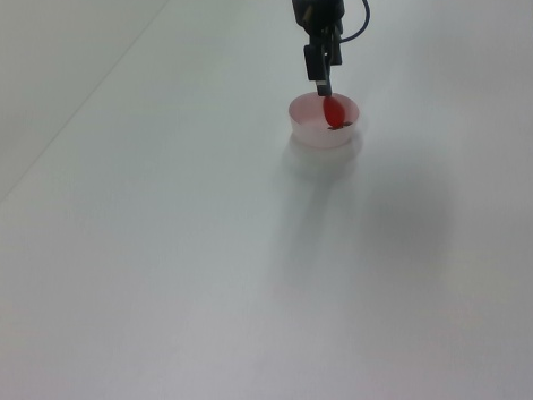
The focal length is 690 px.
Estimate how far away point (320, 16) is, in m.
1.017
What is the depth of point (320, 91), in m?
1.079
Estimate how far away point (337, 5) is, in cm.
101.8
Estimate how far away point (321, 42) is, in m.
1.037
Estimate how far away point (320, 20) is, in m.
1.021
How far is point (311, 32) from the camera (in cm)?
103.7
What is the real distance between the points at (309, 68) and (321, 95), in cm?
6.6
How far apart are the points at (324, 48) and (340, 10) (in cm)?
6.1
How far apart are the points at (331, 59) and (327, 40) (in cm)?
3.0
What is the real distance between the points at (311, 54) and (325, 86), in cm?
7.0
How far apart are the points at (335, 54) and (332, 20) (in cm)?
12.6
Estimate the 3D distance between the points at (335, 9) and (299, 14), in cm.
5.3
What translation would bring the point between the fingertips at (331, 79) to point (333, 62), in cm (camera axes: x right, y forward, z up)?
1.0, 2.7, 3.0
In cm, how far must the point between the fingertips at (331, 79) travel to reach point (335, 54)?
4.6
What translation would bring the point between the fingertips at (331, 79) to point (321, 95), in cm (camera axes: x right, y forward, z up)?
-2.3, -3.8, -2.8
